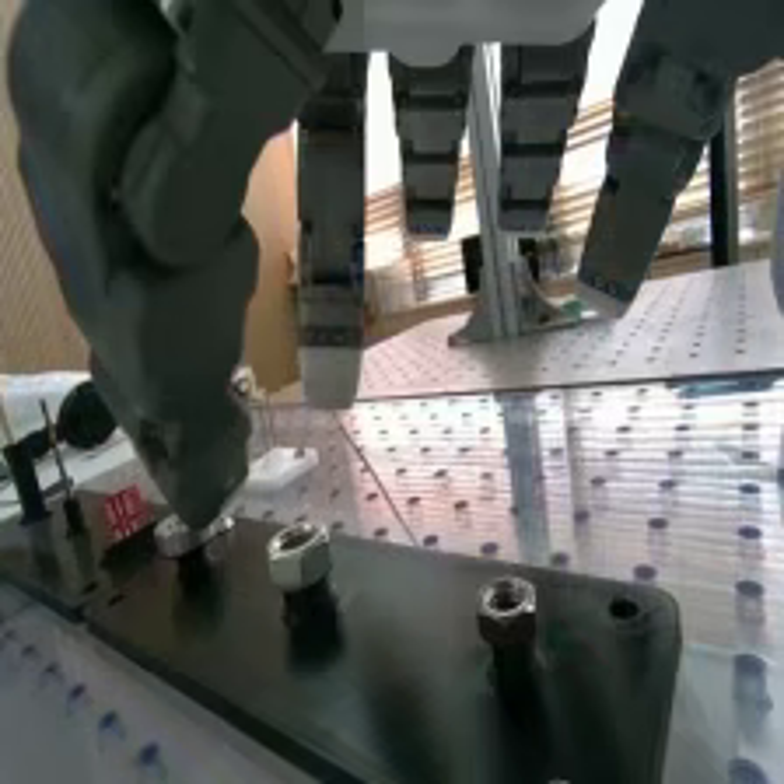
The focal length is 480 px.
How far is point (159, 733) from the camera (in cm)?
13.3
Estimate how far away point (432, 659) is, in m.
0.119
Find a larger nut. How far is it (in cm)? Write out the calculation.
Position in the image: (299, 558)
Edges: (271, 558), (330, 558)
Span in pixels = 330 − 271 = 59 px
Physical span ≈ 1.8 cm
Depth = focal length × physical span ÷ span in pixels = 480 × 1.8 ÷ 59 = 14.6 cm
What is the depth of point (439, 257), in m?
2.968
